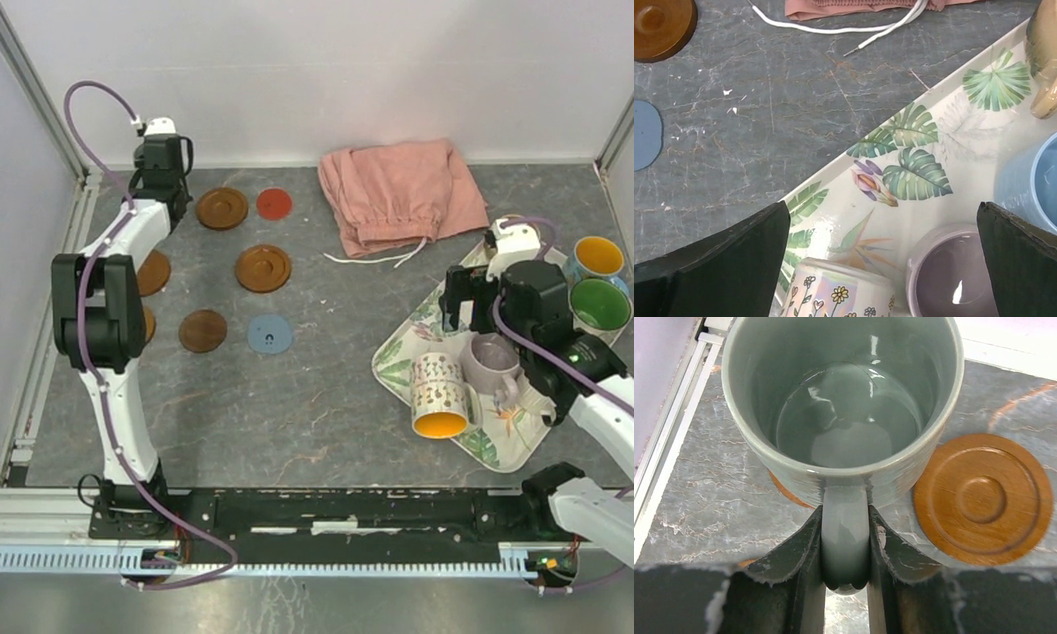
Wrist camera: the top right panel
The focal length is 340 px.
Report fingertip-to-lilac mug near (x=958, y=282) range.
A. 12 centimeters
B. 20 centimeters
B.

